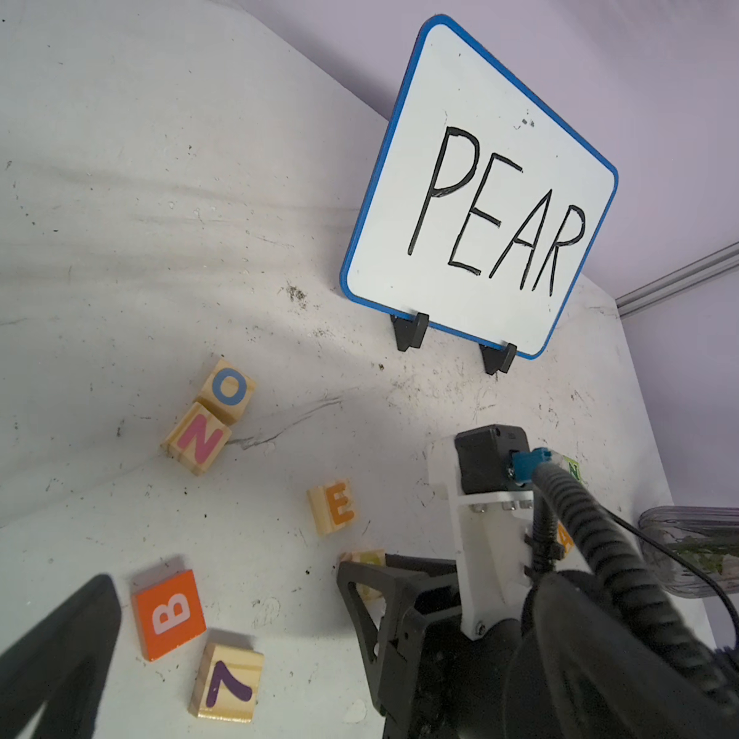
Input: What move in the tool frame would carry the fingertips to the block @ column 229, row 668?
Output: 0.054 m to the left, then 0.143 m down, then 0.064 m forward
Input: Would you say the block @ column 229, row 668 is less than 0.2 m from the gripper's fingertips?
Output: yep
